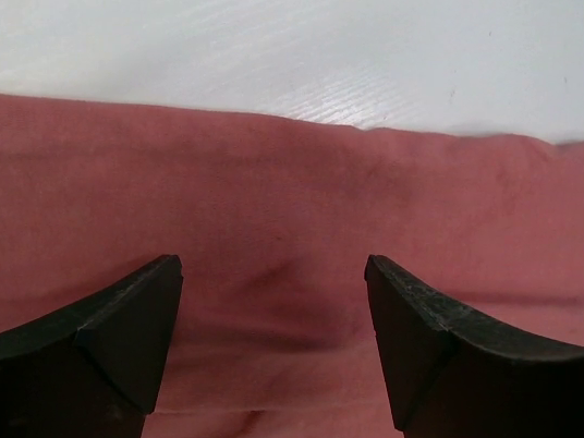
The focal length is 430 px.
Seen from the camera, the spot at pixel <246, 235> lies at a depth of 17 centimetres.
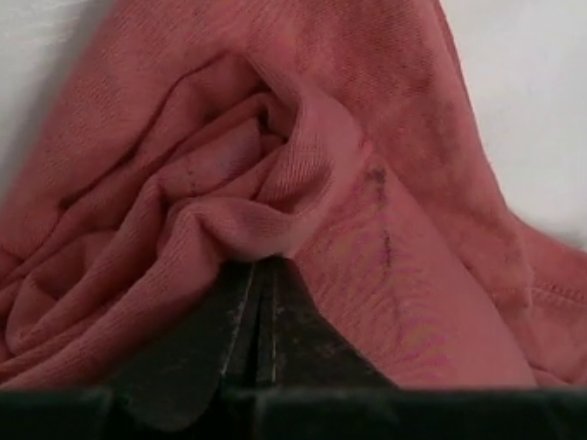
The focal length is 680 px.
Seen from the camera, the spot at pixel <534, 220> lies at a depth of 23 centimetres.
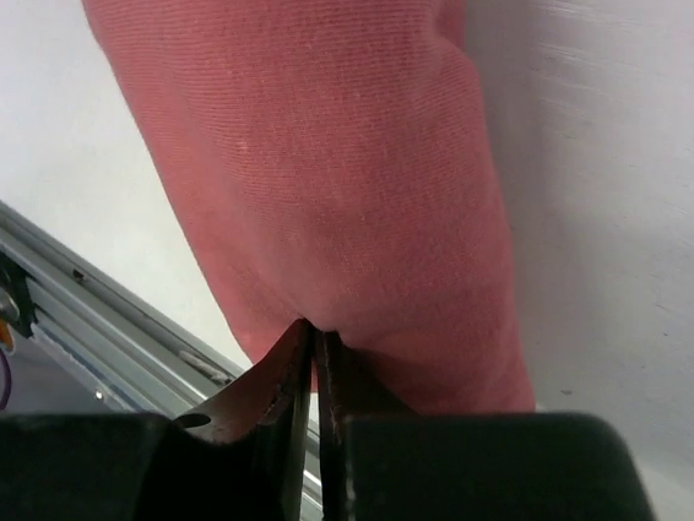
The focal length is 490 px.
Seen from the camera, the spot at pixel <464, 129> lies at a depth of 10 centimetres.
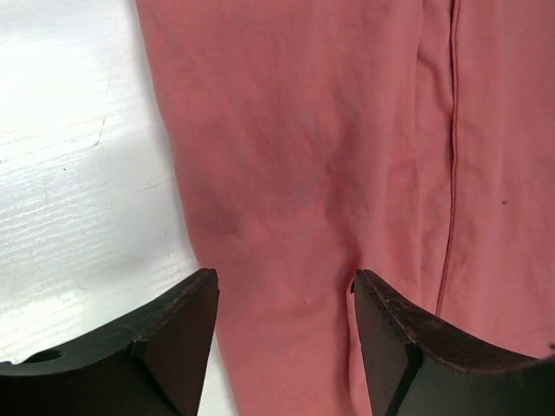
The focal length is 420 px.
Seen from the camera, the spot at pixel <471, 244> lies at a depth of 24 centimetres.
